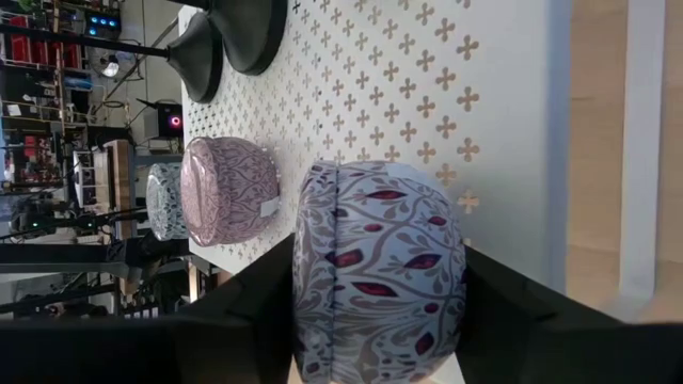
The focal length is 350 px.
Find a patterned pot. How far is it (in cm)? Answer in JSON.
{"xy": [380, 250], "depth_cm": 7.4}
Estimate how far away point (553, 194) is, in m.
0.09
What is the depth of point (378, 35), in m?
0.14
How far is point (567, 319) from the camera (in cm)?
5.8
